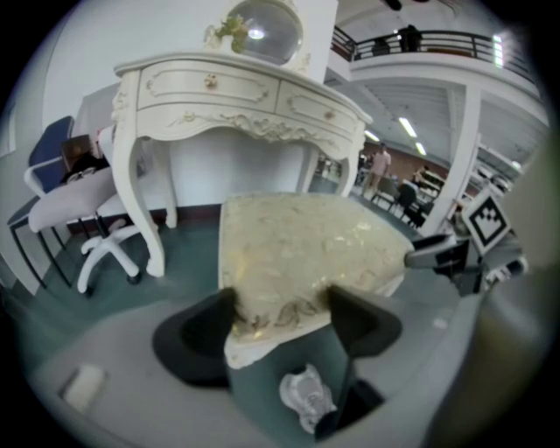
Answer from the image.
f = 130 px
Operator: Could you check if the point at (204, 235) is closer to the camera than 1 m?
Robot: yes
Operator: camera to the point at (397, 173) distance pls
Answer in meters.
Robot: About 4.659 m from the camera.
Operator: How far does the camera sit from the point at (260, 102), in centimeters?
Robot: 30.3 cm.
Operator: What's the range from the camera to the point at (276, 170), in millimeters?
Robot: 880 mm from the camera.
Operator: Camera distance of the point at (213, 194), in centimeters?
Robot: Close to 79.2 cm.
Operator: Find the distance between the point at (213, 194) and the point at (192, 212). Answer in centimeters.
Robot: Best guess: 18.9 cm.
